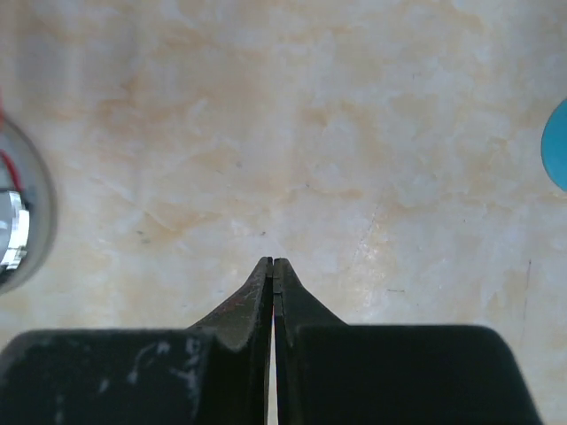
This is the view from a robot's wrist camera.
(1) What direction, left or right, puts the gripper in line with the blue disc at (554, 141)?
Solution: Right
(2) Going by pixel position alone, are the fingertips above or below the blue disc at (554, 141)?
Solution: Below
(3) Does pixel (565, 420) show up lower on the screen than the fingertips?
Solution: Yes
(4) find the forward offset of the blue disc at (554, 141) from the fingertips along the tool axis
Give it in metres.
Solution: 0.107 m
